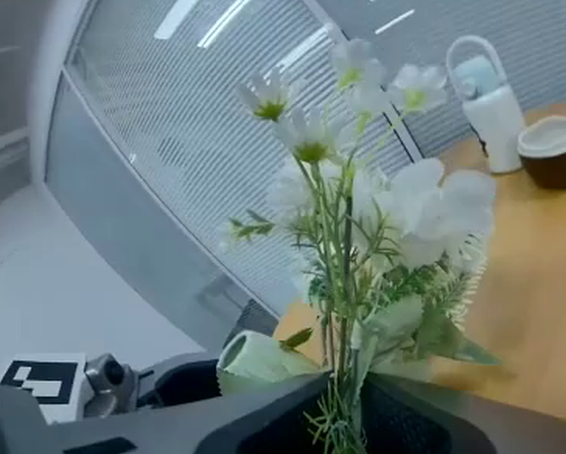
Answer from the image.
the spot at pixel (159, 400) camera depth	14.7 cm.
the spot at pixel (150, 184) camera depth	121.0 cm.
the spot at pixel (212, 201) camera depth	111.1 cm.
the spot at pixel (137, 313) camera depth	186.1 cm.
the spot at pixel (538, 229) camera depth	15.4 cm.
